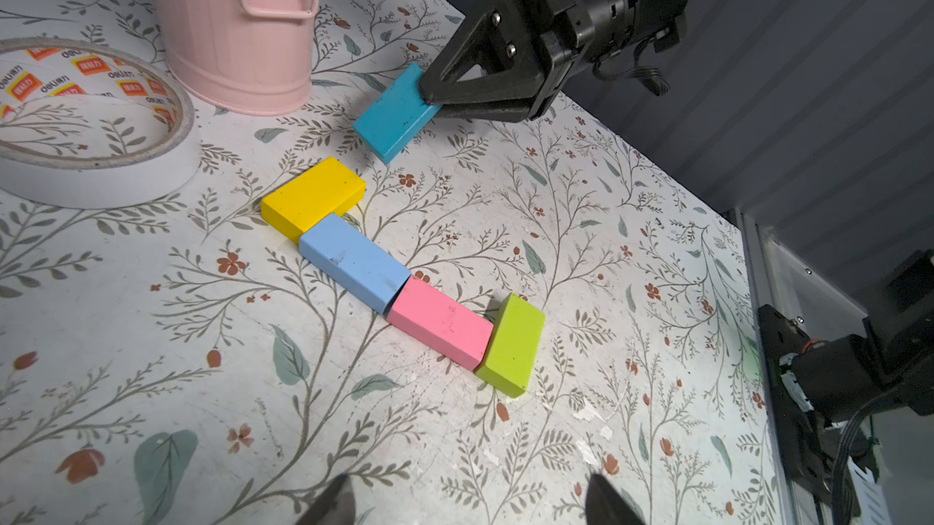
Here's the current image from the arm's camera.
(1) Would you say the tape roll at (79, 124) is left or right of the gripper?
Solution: The answer is left.
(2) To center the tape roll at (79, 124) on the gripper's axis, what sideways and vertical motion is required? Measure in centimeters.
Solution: Go 21.5 cm to the left and 7.8 cm up.
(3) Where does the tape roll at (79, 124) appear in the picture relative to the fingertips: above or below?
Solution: The tape roll at (79, 124) appears above the fingertips in the picture.
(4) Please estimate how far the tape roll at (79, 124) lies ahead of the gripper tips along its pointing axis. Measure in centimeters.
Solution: 15.1 cm.
